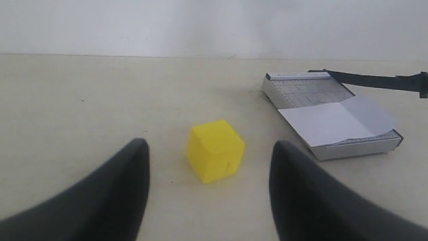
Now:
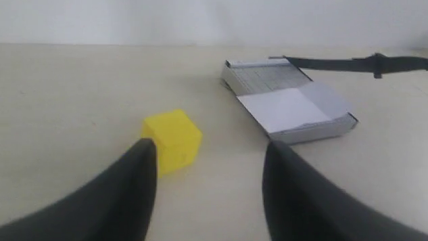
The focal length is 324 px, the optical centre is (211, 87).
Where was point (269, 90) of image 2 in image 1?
[310, 104]
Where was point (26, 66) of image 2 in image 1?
[84, 75]
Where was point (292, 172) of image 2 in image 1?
on the gripper
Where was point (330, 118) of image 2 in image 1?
[374, 134]
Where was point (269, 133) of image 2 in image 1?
[311, 146]
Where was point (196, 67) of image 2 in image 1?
[237, 79]
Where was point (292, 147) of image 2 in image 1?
[334, 162]
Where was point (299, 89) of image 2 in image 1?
[342, 103]
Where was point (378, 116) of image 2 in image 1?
[425, 134]
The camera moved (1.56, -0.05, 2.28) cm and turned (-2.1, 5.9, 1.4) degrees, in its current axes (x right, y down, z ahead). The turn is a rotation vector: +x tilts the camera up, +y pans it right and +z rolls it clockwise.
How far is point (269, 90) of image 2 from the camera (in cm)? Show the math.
Match in image 1: (310, 104)
Lens distortion: small
Without the rotation = (310, 104) rotated by (2.1, -5.9, -1.4) degrees = (275, 90)
Disparity in x = 275 - 269 = 6 px, too small to triangulate
Depth ≈ 63.9 cm
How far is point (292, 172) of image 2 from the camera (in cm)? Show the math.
Match in image 1: it moves with the camera, so can't triangulate
Depth ≈ 9.1 cm
